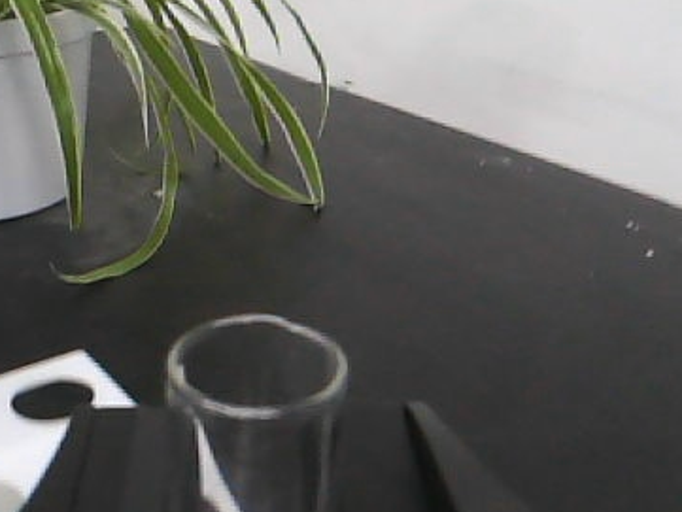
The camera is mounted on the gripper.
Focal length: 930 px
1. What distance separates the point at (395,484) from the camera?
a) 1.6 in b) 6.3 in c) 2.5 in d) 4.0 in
d
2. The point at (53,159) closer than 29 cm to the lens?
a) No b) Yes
a
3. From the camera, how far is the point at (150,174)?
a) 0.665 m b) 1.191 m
a
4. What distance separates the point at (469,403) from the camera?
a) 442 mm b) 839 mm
a
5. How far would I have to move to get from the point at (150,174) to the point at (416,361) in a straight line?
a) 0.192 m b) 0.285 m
b
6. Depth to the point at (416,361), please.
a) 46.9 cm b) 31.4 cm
a
